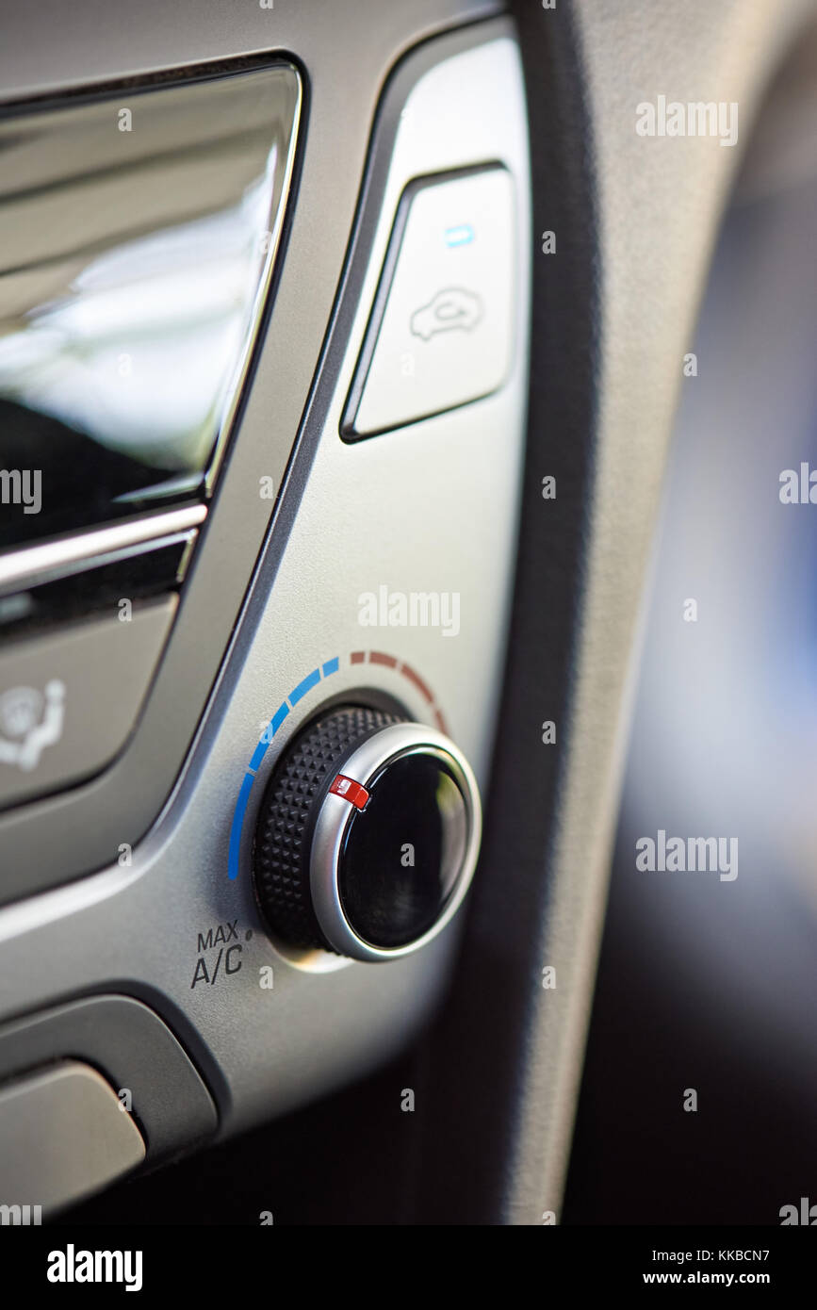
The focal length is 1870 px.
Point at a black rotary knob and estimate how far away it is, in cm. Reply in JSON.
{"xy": [366, 836], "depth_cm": 24.3}
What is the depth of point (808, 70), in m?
0.306
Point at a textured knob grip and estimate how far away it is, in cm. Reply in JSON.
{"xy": [300, 818], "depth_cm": 24.2}
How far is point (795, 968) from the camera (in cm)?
30.2
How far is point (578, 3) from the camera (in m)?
0.259
